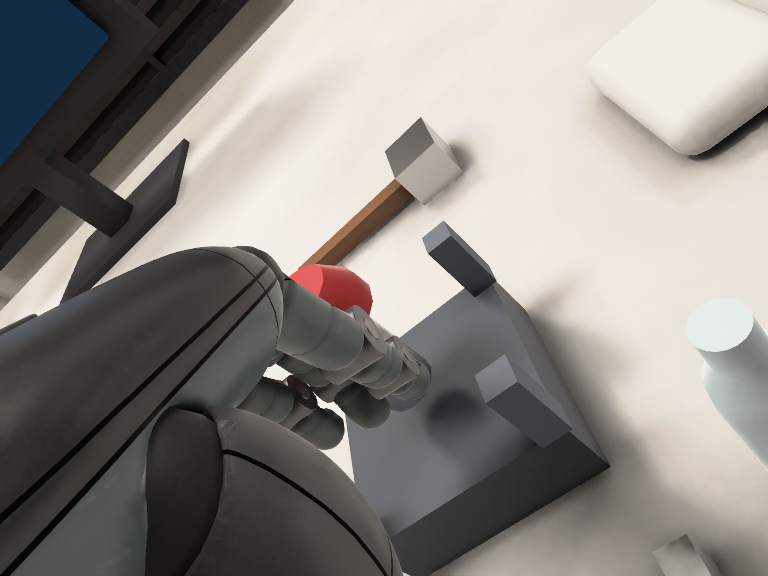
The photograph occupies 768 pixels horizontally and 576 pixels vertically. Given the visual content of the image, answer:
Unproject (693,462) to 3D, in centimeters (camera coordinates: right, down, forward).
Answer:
(13.6, 7.7, 27.1)

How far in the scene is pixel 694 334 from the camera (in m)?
0.160

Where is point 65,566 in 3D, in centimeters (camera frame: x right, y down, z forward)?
(-3.3, 2.9, 6.3)

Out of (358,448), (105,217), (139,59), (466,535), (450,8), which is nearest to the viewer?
(466,535)

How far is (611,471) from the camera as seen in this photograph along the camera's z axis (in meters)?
0.294

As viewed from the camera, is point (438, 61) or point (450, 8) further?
point (450, 8)

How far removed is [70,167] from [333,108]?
2.190ft

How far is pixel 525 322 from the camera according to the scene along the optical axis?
1.183 ft

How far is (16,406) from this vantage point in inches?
2.76

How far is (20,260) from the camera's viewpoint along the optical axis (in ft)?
9.740

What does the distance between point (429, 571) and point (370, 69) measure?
68.0cm

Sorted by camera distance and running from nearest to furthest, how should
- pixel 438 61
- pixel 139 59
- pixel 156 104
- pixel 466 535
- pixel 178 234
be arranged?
1. pixel 466 535
2. pixel 438 61
3. pixel 178 234
4. pixel 139 59
5. pixel 156 104

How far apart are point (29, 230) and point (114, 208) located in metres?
1.822

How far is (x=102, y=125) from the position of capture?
2.566 m

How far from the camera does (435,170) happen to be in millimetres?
525

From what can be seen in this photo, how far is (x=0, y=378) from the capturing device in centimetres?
7.3

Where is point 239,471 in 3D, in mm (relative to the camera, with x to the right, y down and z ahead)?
(-20, 25, 85)

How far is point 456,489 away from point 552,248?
18.3 cm

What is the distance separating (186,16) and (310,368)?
247.7 centimetres

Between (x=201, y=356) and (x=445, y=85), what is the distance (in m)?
0.604

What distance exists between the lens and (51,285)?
5.001 ft

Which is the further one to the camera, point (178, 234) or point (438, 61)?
point (178, 234)

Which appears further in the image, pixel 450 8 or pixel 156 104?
pixel 156 104
